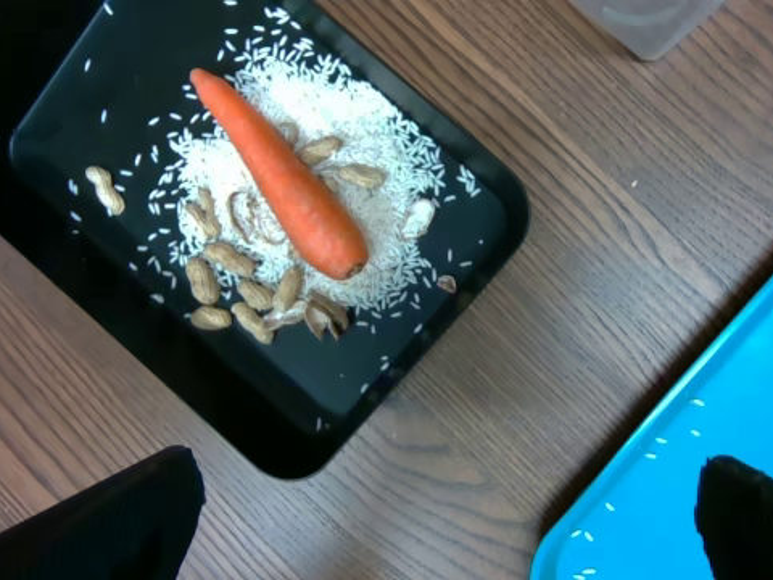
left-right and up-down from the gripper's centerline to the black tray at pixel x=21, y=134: Left by 24 cm, up by 2 cm.
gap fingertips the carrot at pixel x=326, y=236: 16 cm.
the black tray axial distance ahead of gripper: 23 cm.
